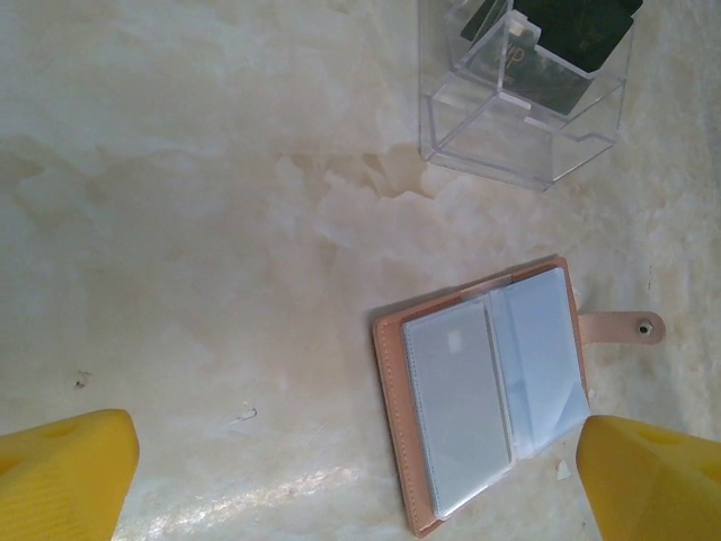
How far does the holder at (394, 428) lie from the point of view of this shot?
It's 19.6 centimetres away.

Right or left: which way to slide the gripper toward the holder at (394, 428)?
That's right.

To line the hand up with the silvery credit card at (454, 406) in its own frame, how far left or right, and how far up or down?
Move the gripper 4.7 centimetres right and 7.9 centimetres down.

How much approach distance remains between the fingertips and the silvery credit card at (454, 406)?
Close to 9.5 centimetres.

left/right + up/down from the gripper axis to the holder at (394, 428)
The alignment correction needed for the holder at (394, 428) in the end effector's frame is 1.7 centimetres right and 7.5 centimetres down.

